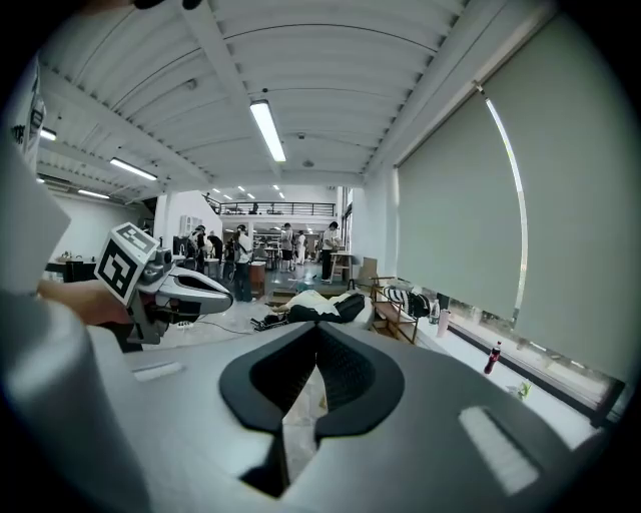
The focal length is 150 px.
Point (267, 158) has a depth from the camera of 2.528 m.
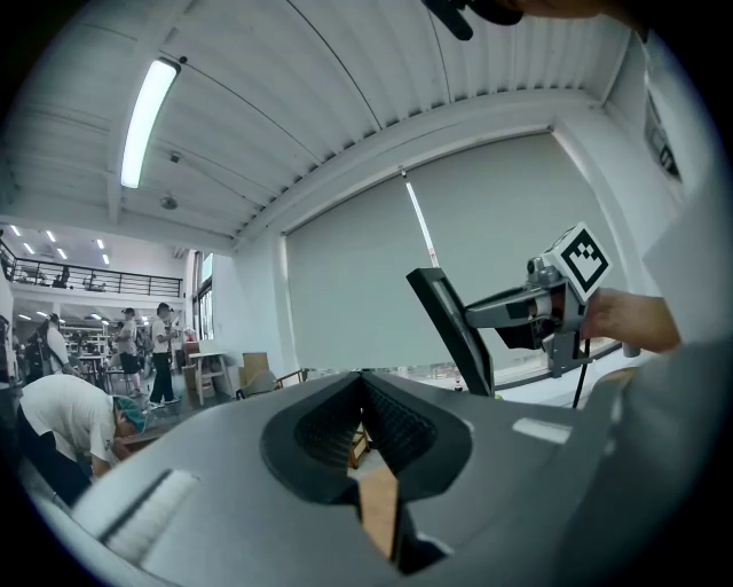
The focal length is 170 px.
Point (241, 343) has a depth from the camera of 2.351 m.
